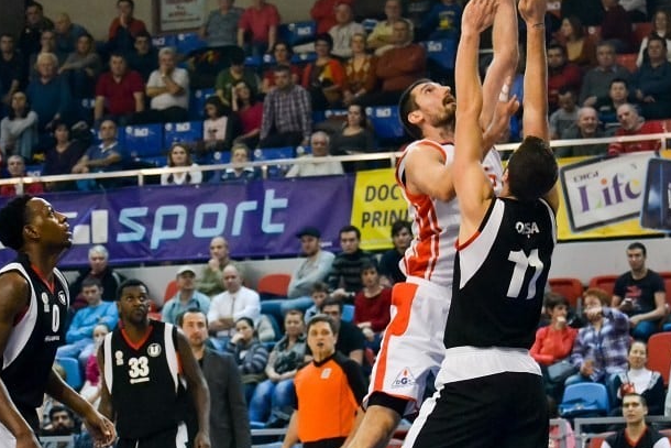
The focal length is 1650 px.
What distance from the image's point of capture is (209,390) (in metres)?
12.8

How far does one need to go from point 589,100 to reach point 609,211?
5.75 ft

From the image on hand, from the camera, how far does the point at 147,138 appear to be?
21.5 meters

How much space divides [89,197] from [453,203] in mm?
12177

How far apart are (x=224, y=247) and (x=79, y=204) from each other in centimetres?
229

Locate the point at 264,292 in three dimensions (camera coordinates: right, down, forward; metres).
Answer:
(-0.77, 0.74, 18.04)

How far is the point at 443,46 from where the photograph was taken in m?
20.3

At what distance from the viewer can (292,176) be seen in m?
18.6

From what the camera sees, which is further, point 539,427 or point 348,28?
point 348,28

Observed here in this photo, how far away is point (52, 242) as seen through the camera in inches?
302

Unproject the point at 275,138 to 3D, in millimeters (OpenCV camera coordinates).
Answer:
(-724, -1036, 19944)

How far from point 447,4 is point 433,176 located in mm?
13804

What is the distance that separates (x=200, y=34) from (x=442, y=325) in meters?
16.2

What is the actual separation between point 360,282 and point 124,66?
670 cm

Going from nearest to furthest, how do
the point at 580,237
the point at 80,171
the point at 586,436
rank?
the point at 586,436 → the point at 580,237 → the point at 80,171

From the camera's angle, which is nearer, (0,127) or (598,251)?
(598,251)

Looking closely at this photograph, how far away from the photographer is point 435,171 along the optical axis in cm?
724

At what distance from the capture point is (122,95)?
22.1 meters

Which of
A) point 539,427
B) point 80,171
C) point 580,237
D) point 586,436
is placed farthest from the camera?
point 80,171

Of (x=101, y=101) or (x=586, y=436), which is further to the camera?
(x=101, y=101)

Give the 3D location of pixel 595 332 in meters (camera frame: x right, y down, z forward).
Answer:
(2.34, 0.98, 14.76)

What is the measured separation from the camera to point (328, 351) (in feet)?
37.8

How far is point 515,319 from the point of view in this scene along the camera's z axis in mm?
6784
